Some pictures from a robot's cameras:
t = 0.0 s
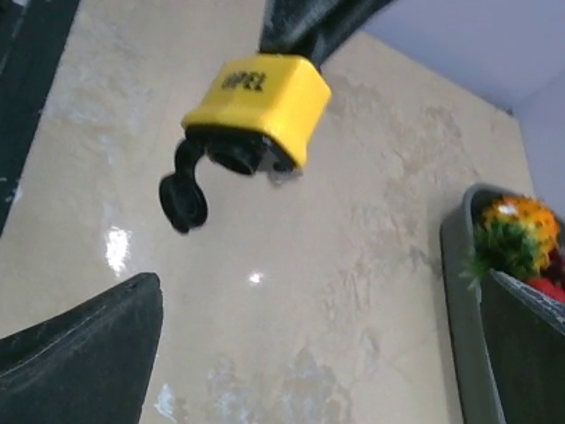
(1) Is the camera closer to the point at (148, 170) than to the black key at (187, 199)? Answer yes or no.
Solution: no
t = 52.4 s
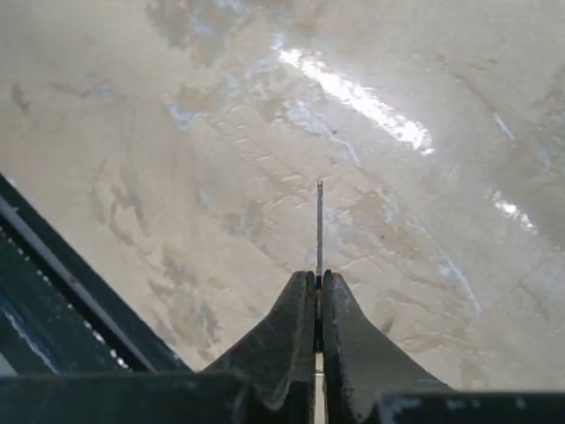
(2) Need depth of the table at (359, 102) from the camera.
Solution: 237 mm
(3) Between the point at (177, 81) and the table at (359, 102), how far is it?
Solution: 113 mm
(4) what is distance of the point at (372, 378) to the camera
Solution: 76 mm
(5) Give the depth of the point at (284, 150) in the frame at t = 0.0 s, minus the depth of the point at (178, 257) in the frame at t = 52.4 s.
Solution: -141 mm
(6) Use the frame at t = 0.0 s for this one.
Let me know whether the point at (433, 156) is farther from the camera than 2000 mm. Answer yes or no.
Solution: no
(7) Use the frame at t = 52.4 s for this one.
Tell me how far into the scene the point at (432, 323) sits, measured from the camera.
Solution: 237 mm
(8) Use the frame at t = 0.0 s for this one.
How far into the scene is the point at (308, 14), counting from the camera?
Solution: 208 mm
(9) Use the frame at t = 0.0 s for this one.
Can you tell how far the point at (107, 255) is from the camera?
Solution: 450 mm
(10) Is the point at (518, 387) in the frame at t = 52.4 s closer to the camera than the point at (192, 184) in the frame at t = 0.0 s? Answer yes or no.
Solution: yes
